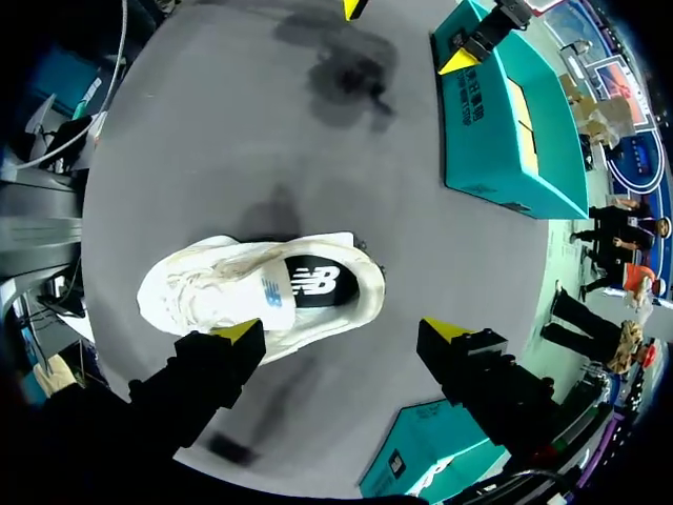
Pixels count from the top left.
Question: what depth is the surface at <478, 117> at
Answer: Approx. 21.6 centimeters.

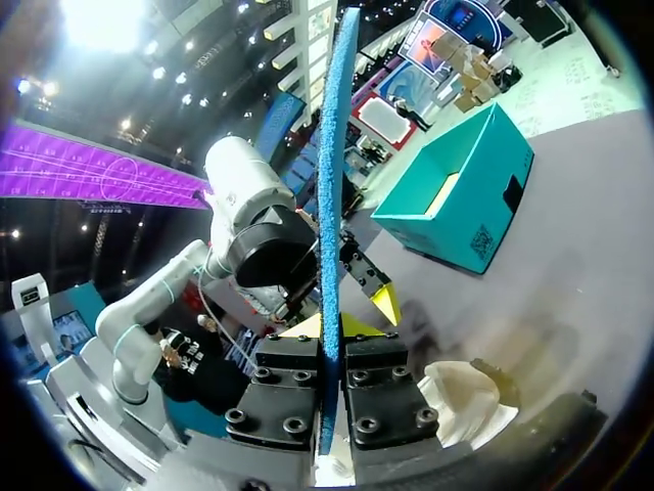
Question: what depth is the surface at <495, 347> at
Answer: Approx. 18.4 centimeters.

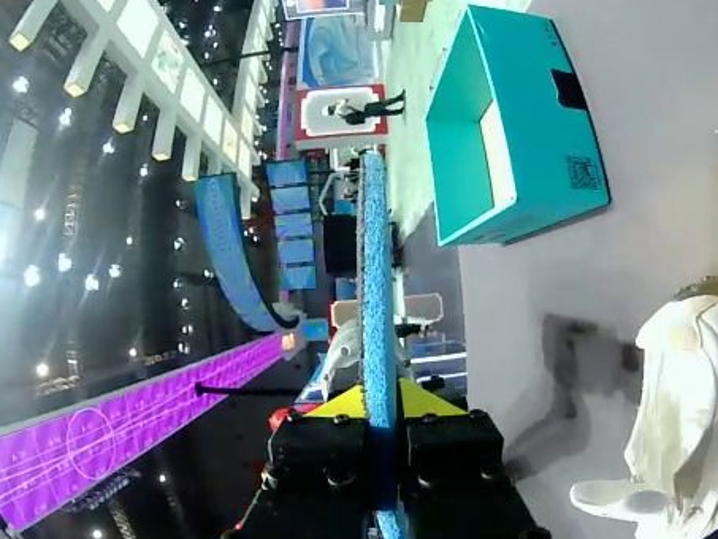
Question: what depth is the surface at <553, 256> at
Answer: Approx. 47.0 centimeters.

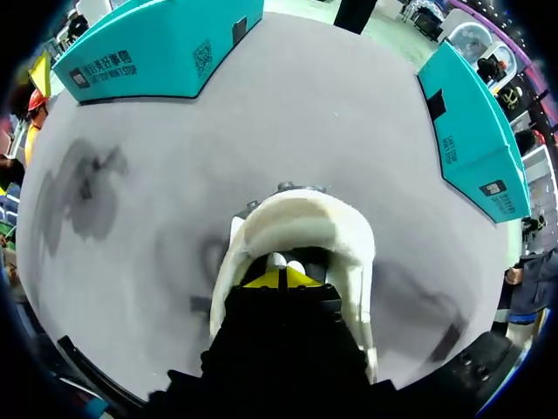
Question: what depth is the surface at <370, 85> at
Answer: Approx. 23.9 centimeters.

